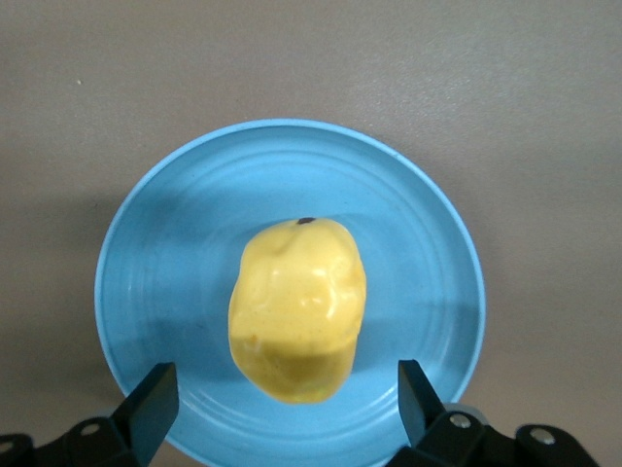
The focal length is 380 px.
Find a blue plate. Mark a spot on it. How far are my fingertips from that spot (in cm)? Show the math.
Where the fingertips would meet: at (288, 372), depth: about 16.4 cm
Blue plate: at (251, 175), depth: about 18.6 cm
Ahead = object depth - fingertip depth = 18.6 - 16.4 = 2.2 cm
Right of the fingertips: about -2.0 cm
Down from the fingertips: about -8.9 cm
Total distance = sqrt(ahead^2 + right^2 + down^2) = sqrt(2.2^2 + (-2.0)^2 + (-8.9)^2) = 9.4 cm
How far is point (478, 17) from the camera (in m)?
0.177
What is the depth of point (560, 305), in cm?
20.3
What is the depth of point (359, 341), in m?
0.204
